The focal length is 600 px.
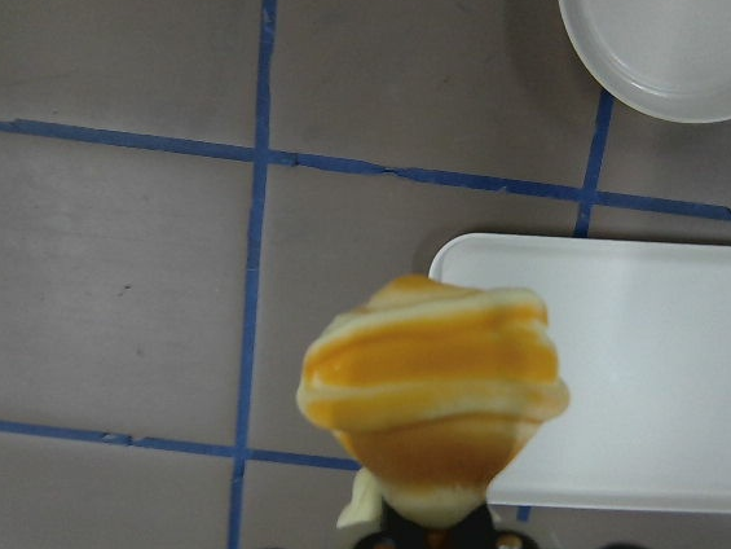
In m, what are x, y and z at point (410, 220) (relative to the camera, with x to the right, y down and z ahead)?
(0.033, -0.039, 0.441)

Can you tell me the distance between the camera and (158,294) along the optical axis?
46.1cm

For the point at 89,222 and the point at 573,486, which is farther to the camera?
the point at 573,486

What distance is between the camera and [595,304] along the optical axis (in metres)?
0.449

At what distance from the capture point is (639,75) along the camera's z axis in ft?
1.326

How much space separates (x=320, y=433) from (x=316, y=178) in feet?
0.662

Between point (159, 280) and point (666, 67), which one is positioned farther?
point (159, 280)

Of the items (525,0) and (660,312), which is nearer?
(525,0)

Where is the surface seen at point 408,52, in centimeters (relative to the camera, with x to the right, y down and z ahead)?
(2.9, -15.2, 41.3)

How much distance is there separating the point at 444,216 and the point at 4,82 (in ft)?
1.060

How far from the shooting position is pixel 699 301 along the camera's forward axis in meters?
0.446

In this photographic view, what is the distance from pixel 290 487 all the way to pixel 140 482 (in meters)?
0.123

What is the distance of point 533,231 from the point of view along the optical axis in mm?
439

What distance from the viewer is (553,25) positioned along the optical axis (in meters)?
0.406

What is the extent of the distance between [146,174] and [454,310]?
1.197 feet

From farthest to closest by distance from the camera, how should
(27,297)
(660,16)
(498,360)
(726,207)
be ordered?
(27,297) > (726,207) > (660,16) > (498,360)

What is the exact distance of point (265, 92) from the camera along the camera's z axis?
423mm

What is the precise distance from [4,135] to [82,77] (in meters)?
0.072

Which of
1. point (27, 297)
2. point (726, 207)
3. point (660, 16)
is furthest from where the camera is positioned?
point (27, 297)

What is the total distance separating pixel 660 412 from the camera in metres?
0.468

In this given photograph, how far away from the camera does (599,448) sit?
1.564 ft

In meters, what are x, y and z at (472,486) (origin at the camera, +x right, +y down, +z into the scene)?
(0.023, 0.045, 0.127)

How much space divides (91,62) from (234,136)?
4.27 inches
